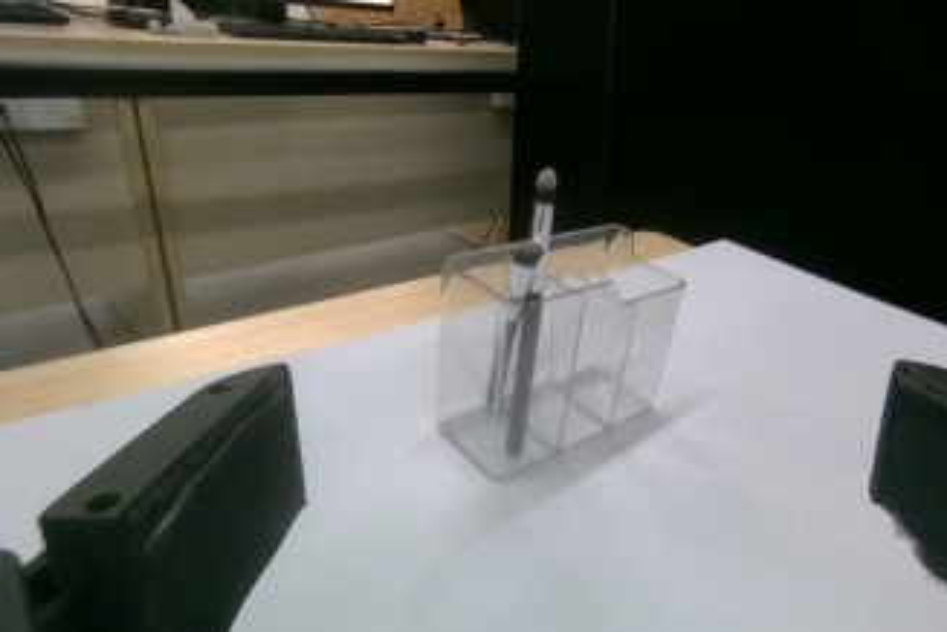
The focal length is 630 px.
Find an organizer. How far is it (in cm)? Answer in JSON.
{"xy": [592, 326], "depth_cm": 30.6}
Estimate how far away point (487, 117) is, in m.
1.751
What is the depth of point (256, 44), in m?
1.239
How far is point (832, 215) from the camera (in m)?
1.100
